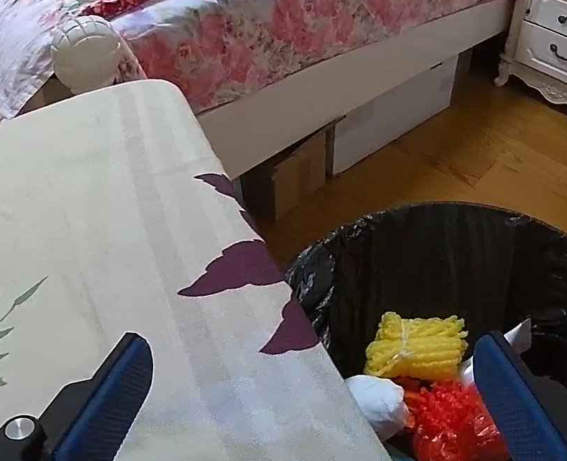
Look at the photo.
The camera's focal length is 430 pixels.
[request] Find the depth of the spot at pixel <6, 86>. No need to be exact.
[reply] 0.49 metres
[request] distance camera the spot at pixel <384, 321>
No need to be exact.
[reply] 0.30 metres
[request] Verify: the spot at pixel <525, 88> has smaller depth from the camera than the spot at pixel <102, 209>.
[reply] no
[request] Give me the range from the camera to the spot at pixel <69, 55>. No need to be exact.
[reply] 0.45 metres
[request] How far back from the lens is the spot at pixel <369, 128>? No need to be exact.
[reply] 1.20 metres
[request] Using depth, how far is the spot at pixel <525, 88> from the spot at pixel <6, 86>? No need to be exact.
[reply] 1.90 metres
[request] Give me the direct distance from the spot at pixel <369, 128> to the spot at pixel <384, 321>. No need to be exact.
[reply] 0.98 metres
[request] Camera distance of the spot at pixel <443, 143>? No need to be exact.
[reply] 1.33 metres
